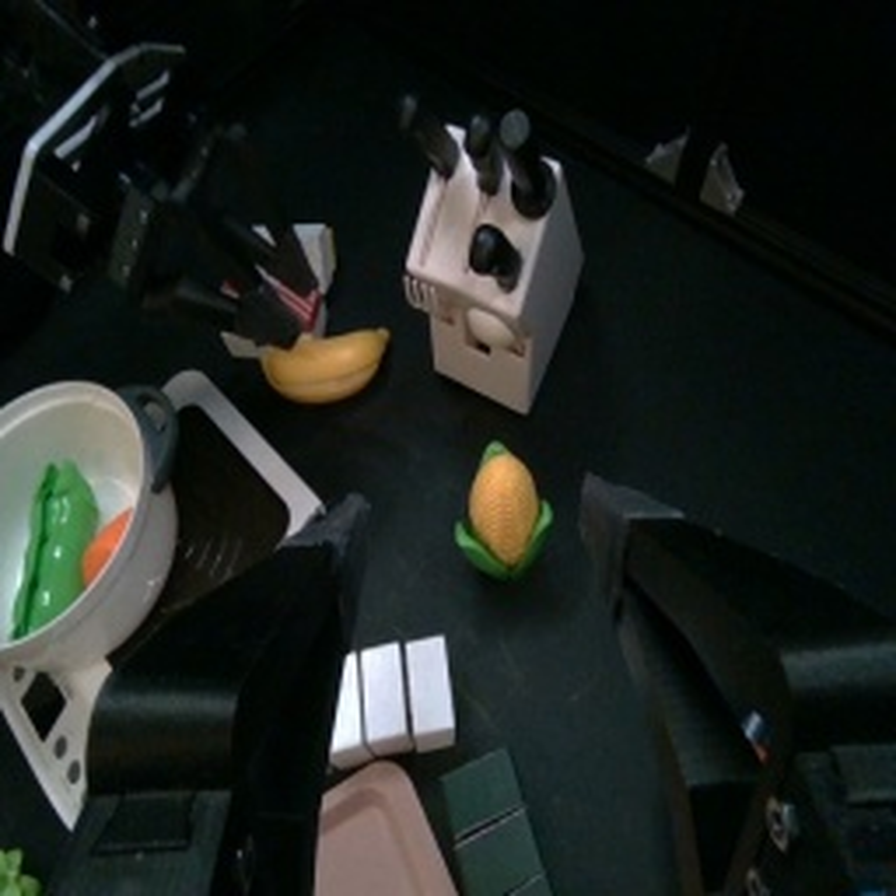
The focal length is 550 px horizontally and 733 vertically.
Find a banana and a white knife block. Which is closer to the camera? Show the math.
Banana: at (323, 362), depth: about 38.9 cm
White knife block: at (446, 243), depth: about 30.9 cm
Depths: 30.9 < 38.9
Closer to the camera: white knife block
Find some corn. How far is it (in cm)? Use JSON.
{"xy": [505, 516], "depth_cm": 29.6}
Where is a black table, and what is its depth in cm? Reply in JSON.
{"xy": [750, 425], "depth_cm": 37.3}
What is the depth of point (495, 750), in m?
0.30
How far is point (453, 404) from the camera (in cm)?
40.0
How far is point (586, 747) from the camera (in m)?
0.30
